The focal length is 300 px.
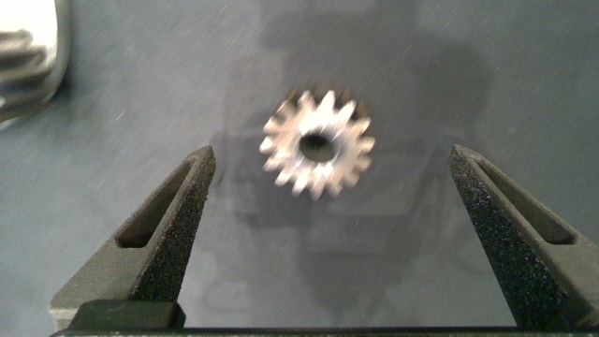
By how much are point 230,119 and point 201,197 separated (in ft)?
0.142

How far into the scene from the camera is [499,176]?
100 mm

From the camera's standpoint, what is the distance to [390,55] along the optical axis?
0.121 m

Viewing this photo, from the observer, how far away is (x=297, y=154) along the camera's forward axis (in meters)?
0.118

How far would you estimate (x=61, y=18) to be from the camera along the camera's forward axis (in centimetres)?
12.3

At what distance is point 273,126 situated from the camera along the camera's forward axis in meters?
0.115

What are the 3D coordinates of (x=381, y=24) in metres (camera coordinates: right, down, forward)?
(0.030, -0.055, 0.116)

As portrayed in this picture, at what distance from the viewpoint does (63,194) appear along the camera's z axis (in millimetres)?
170

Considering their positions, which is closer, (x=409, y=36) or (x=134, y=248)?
(x=134, y=248)

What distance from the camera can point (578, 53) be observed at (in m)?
0.114

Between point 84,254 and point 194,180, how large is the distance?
0.146 metres

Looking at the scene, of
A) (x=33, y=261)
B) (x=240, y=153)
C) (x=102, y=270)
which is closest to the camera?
(x=102, y=270)

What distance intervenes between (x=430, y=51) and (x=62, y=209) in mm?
211

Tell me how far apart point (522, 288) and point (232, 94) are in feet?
0.404

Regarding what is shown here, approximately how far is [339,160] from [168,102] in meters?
0.083

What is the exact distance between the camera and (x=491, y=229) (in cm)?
9.4

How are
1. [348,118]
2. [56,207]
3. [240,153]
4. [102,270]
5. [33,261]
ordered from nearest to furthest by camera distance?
[102,270] < [348,118] < [240,153] < [56,207] < [33,261]

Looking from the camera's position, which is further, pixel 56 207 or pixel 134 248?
pixel 56 207

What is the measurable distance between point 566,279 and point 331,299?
140mm

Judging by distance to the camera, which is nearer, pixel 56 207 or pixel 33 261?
pixel 56 207

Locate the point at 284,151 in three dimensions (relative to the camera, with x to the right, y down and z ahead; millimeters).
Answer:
(-8, -7, 118)

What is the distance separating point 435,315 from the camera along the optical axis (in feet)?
0.612

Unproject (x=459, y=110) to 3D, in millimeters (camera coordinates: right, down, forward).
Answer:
(66, -25, 128)
